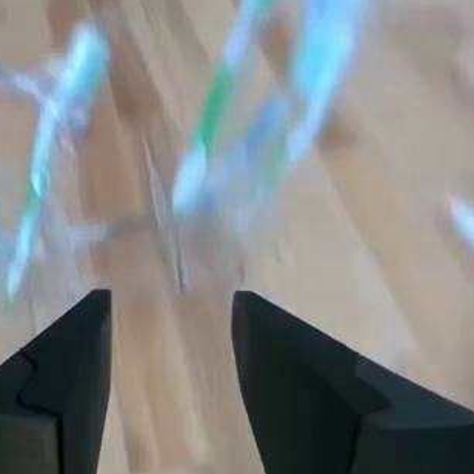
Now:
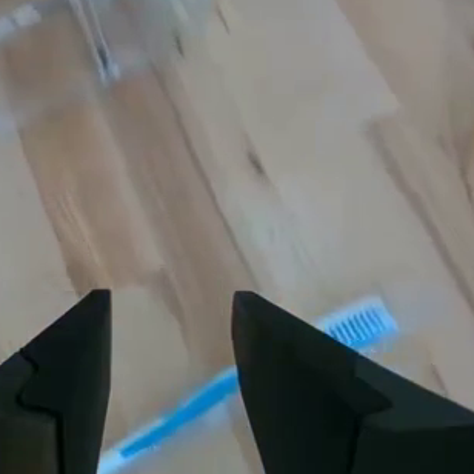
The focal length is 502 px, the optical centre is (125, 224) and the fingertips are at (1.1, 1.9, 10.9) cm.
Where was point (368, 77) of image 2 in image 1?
[396, 322]
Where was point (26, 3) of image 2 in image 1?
[124, 218]
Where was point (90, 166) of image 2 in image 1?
[155, 353]
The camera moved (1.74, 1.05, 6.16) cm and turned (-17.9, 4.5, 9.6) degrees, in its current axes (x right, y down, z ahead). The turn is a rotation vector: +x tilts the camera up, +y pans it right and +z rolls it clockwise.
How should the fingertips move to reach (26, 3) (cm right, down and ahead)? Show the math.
Same point in image 1: (124, 218)
Lens distortion: small
Corrected for the turn = (124, 218) rotated by (17.9, -4.5, -9.6) degrees = (68, 59)
Parallax in y = 59 - 3 = 56 px
Pixels from centre = 59 - 224 = -165 px
Depth = (focal length · move down - pixels from centre · move ahead) / parallax = (502 · 1.05 - (-165) · 6.16) / 56 = (527.1 - (-1016.4)) / 56 = 1543.5 / 56 = 27.6 cm
Right of the camera = (x - centre x) · depth / focal length = (26 - 125) · 27.6 / 502 = -5.4 cm
Down from the camera = (y - centre y) · depth / focal length = (3 - 224) · 27.6 / 502 = -12.2 cm
From the fingertips = (right, down, depth) - fingertips = (-5.4, -12.2, 27.6) - (1.1, 1.9, 10.9) = (-6.5, -14.1, 16.7) cm
Between the fingers? no
